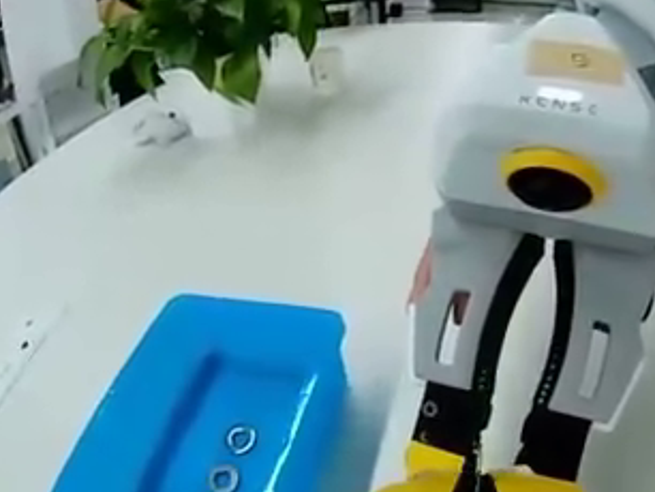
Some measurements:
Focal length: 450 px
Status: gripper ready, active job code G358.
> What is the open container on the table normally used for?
It is normally used for holding small parts or other loose items.
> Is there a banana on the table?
No, there isn't.
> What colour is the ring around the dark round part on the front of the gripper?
Yellow.
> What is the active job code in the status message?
The active job code is G358.
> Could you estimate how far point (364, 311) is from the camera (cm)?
about 31.6 cm
